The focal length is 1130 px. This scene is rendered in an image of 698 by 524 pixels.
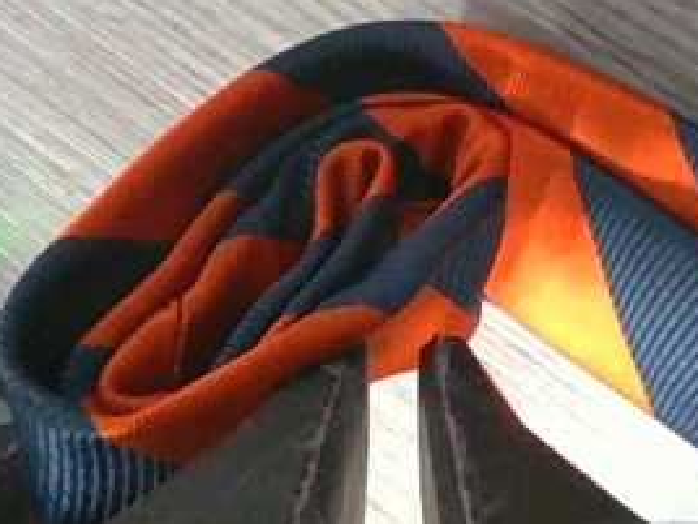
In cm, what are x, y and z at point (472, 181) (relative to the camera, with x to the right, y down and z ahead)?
(1.6, -1.0, 14.4)

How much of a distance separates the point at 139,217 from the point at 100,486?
1.35 inches

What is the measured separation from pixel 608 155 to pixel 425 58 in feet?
0.09

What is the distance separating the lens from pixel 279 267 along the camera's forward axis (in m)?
0.14

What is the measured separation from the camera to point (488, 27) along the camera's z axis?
0.517ft

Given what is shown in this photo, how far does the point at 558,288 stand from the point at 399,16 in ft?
0.15

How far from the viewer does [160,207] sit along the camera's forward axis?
139 mm

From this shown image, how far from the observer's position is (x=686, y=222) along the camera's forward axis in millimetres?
148

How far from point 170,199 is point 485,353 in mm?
75

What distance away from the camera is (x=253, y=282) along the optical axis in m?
0.14

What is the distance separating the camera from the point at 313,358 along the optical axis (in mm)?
127

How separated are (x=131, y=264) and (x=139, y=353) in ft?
0.04

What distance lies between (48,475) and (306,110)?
2.29 inches

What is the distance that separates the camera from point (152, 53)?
0.668 feet

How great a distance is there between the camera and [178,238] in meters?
0.14

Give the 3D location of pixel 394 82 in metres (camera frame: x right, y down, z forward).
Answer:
(0.007, -0.025, 0.155)

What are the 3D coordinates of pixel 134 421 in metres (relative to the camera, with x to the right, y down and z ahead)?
(-0.022, 0.016, 0.117)

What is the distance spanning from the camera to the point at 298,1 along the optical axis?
0.18 m
